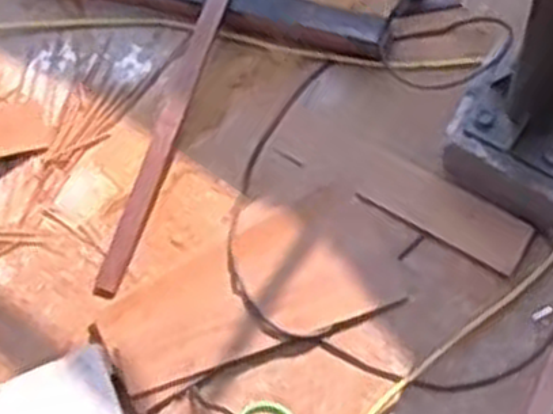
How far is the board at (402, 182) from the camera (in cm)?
148.3
